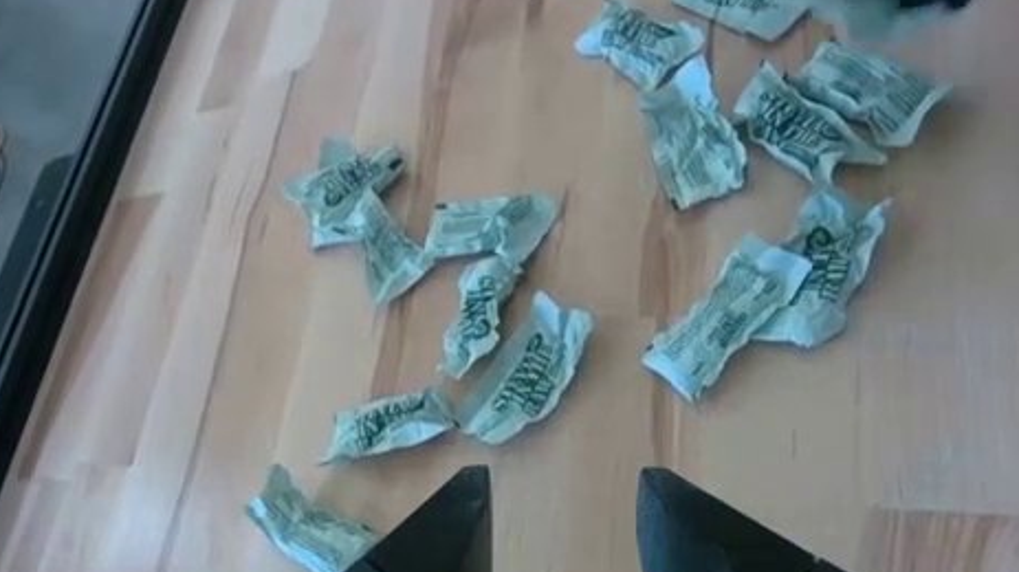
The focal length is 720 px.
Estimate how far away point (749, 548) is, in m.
0.077
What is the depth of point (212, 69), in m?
0.437
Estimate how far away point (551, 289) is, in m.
0.269
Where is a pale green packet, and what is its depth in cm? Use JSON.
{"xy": [839, 227], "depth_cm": 22.3}
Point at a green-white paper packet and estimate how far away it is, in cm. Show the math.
Position in the image: (518, 392)
Opposite edges: (483, 441), (573, 308)
Apparent size = √((573 − 483)² + (441 − 308)²) = 161 px
Physical size ≈ 5.7 cm
Depth = focal length × physical size ÷ apparent size = 720 × 5.7 ÷ 161 = 25.5 cm
